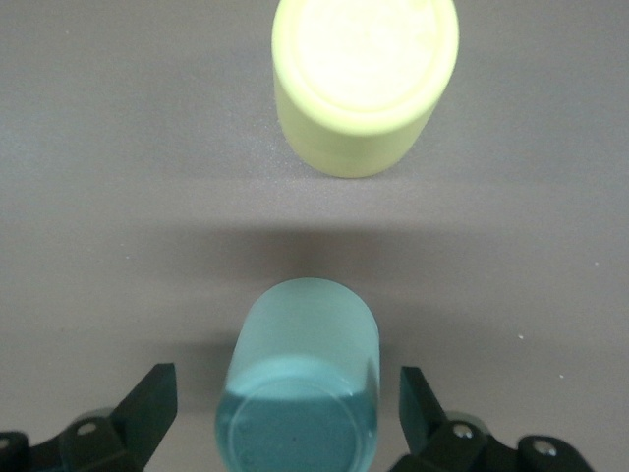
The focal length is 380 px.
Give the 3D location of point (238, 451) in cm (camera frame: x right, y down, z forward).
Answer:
(-2.6, 7.1, 12.5)

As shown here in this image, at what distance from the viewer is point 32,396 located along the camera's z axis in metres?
0.216

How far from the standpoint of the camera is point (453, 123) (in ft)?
0.631

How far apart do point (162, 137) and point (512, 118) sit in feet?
0.590

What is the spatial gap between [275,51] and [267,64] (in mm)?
83

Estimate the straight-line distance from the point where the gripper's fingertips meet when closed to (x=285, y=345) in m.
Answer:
0.037

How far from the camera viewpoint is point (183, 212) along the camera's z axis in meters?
0.202

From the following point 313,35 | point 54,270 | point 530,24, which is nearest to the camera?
point 313,35

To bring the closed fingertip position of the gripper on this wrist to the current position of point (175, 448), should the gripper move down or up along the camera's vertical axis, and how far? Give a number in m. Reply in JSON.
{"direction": "down", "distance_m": 0.062}

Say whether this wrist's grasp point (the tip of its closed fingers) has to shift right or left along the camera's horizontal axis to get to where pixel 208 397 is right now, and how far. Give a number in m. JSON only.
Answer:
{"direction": "left", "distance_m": 0.050}

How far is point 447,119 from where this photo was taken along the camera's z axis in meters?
0.192

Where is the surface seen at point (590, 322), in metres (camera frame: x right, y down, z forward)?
(0.146, 0.045, 0.201)

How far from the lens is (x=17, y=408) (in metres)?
0.217

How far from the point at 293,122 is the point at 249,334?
0.088 metres

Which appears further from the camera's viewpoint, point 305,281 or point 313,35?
point 305,281

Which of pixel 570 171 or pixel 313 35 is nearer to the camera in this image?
pixel 313 35

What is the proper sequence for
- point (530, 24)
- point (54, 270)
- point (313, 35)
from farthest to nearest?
point (54, 270)
point (530, 24)
point (313, 35)

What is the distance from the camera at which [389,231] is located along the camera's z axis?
0.199 m

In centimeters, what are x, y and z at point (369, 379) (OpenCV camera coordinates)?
(1.9, 5.1, 13.6)

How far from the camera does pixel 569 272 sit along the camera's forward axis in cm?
19.8

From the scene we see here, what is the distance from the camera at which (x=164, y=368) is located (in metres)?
0.142

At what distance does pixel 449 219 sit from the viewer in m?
0.198

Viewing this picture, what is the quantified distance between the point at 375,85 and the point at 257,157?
0.320ft

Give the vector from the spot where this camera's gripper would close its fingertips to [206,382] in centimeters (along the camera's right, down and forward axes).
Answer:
(-5.1, 2.1, 4.8)

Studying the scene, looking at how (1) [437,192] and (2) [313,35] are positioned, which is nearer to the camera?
(2) [313,35]

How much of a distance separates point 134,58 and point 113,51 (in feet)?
0.037

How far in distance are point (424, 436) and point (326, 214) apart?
0.375 ft
